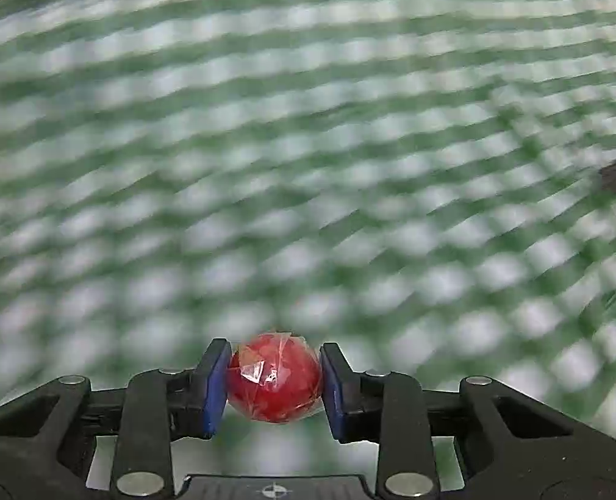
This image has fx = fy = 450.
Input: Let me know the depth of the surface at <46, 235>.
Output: I'd estimate 15.9 inches.
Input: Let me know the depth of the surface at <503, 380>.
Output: I'd estimate 11.2 inches.
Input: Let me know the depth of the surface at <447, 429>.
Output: I'd estimate 3.6 inches.
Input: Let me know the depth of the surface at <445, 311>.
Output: I'd estimate 13.5 inches.
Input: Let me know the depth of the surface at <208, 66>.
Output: I'd estimate 19.8 inches.
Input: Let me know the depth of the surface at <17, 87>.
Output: I'd estimate 17.1 inches.
